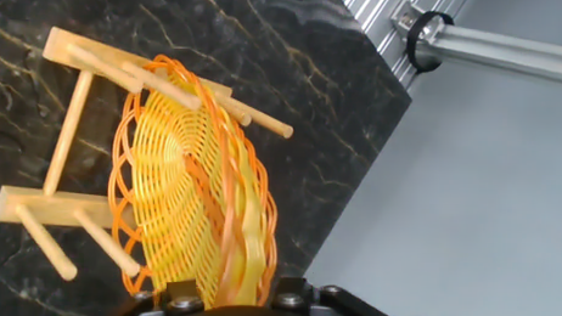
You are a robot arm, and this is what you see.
In terms of depth, which comes first from the camera: the surface at [381, 186] or the surface at [80, 178]? -> surface at [80, 178]
Let me know the depth of the surface at [309, 134]. Report lengths in cm. -> 56.8
Which is nearest the camera out of the surface at [386, 4] and the surface at [472, 233]? -> surface at [386, 4]
